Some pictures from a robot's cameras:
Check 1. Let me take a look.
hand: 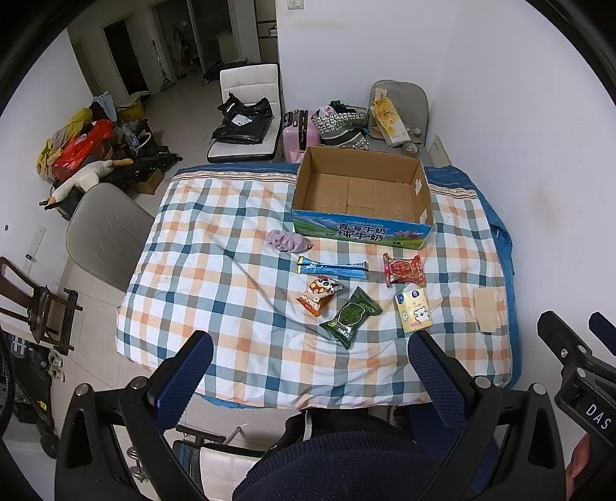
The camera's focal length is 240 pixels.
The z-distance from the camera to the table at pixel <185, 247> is 0.57 meters.
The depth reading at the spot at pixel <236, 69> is 1.05 meters.
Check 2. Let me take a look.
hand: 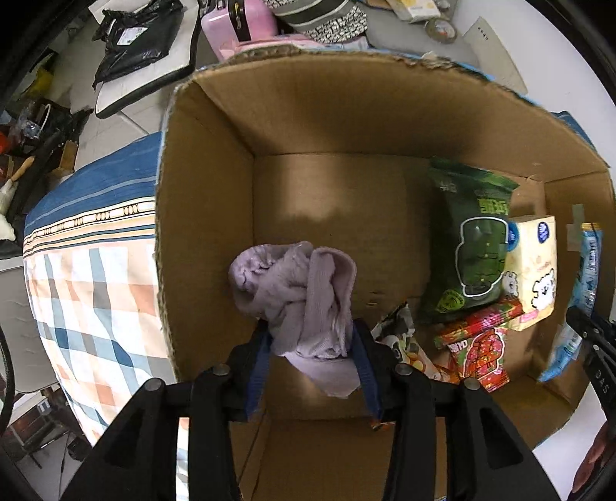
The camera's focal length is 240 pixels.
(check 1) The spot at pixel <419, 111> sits 1.13 meters from the camera.
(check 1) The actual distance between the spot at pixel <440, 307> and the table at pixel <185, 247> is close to 0.68 meters.
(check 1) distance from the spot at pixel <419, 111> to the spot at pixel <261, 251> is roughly 1.32 meters
